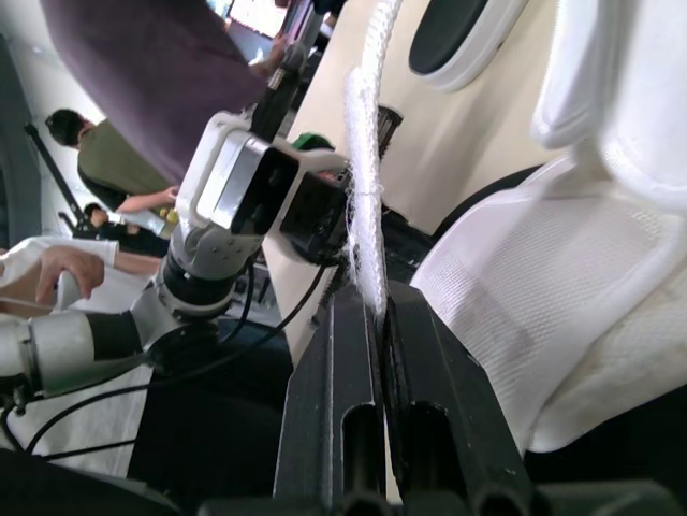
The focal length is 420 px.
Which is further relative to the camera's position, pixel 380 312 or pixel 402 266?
pixel 402 266

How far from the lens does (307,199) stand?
20.2 cm

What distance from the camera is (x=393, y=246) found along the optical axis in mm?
191

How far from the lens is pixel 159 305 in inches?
13.59

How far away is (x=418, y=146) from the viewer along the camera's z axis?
0.30 metres

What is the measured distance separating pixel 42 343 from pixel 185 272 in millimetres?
123

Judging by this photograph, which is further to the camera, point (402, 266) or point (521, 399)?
point (402, 266)

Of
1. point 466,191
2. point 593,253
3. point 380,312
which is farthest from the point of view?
point 466,191

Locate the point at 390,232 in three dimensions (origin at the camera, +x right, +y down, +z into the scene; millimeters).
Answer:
(21, -12, 193)

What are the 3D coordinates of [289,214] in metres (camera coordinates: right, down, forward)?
(-0.027, -0.022, 0.206)

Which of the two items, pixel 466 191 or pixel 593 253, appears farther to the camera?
pixel 466 191

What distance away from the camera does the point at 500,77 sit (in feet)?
0.78

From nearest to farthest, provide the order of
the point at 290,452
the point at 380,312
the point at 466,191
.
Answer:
1. the point at 290,452
2. the point at 380,312
3. the point at 466,191

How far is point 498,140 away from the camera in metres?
0.22

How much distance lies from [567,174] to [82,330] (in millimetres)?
351

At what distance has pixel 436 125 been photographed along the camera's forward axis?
283 mm

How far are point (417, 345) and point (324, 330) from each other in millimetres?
16

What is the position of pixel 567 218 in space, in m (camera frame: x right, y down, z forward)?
(0.066, -0.012, 0.123)

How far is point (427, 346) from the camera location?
70 mm

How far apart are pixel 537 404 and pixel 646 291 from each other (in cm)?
3.8

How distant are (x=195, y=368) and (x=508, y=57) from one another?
33.6cm

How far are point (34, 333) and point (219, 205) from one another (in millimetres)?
249

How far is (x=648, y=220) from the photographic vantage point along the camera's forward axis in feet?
0.34
